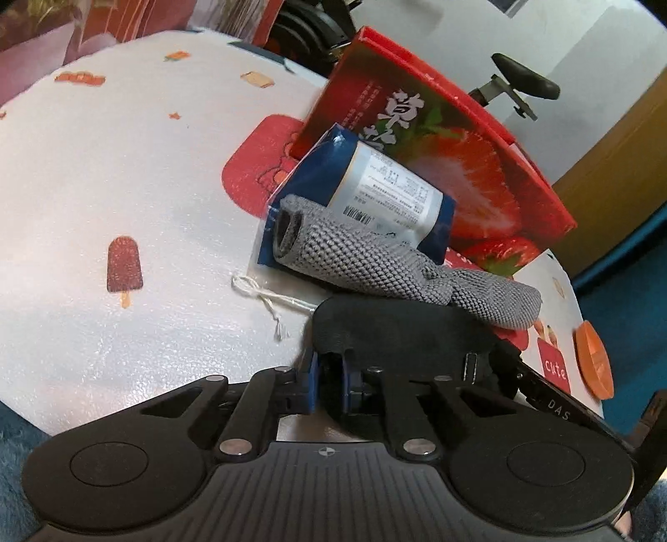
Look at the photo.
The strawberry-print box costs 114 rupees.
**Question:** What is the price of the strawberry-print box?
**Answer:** 114 rupees

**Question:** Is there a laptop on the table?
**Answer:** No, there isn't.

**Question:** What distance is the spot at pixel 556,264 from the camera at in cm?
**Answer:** I'd estimate 60.6 centimeters.

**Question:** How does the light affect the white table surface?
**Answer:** It leaves a soft, glossy sheen on the surface.

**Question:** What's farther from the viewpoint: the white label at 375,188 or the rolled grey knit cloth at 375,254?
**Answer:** The white label, I'd say.

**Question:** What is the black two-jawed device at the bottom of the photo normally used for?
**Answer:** It is used for gripping and picking up objects.

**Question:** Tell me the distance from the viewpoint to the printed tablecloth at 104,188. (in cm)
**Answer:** Its depth is about 15.8 centimeters.

